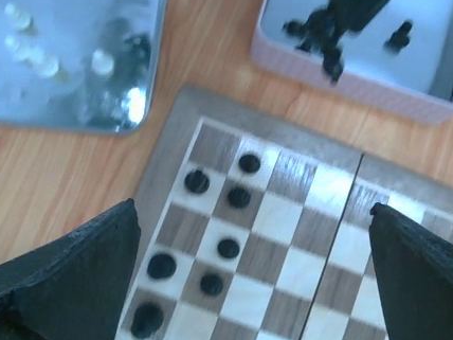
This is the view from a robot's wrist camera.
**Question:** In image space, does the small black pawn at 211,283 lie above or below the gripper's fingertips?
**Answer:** Below

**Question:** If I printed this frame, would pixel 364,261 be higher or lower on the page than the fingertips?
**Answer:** Lower

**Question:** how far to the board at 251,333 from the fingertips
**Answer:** 19.4cm

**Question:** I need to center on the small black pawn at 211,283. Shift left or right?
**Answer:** Left

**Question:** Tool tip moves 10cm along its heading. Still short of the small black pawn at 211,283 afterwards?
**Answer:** No

